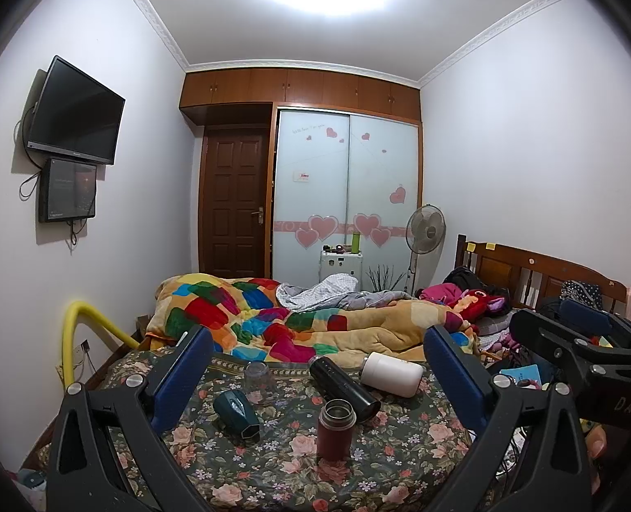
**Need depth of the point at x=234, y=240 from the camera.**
About 2.878 m

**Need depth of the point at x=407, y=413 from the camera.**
About 0.439 m

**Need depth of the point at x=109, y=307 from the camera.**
About 1.187 m

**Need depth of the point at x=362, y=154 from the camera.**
About 2.289 m

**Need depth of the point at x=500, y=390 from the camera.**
About 0.059 m

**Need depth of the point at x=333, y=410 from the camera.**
About 0.334 m

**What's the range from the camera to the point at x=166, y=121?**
About 1.779 m

